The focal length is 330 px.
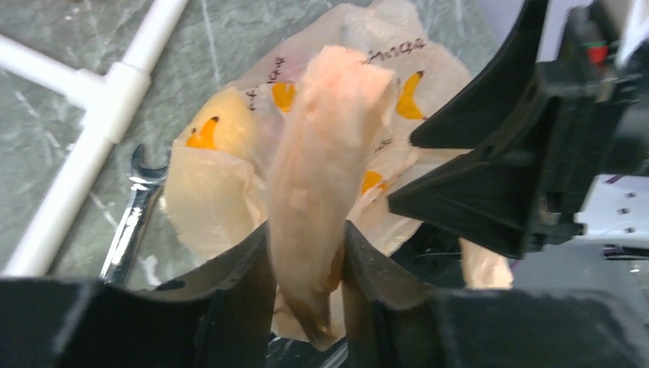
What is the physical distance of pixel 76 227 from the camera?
0.954 feet

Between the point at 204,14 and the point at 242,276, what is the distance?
357 mm

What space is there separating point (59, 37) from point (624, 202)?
0.552 m

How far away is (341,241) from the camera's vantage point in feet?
0.397

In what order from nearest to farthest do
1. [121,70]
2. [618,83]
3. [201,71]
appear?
1. [618,83]
2. [121,70]
3. [201,71]

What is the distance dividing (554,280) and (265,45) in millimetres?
568

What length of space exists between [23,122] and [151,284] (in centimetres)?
17.9

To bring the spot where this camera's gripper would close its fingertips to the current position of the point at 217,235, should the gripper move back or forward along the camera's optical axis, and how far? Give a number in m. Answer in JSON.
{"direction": "forward", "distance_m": 0.111}

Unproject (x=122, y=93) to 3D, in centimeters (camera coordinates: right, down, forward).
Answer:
(-17.7, -8.2, 28.9)

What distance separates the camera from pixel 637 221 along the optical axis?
304 millimetres

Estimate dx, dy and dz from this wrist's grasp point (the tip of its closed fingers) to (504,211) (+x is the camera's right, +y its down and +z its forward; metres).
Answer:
(0.098, -0.004, 0.017)

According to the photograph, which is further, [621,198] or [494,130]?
[621,198]

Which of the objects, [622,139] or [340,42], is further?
[340,42]

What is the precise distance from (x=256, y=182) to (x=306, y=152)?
0.560 feet

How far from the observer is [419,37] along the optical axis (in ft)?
0.887

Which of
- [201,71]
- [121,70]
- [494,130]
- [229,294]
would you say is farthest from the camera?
[201,71]

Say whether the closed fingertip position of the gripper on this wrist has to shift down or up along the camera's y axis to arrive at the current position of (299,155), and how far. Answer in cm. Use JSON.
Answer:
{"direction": "up", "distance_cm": 2.7}

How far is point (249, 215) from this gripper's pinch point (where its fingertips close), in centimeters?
12.4

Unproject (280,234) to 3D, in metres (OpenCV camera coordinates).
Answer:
(-0.015, 0.016, 0.113)

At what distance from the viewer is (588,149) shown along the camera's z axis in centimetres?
13.0

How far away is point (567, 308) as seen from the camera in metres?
0.033

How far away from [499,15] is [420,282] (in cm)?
63.4

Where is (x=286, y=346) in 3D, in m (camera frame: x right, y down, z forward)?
(-0.040, 0.172, 0.354)

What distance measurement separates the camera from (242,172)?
0.269 m

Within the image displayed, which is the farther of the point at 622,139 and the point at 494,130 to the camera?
the point at 494,130

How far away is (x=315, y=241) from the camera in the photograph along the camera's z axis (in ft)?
0.378

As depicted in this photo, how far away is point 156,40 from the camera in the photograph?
1.005 feet
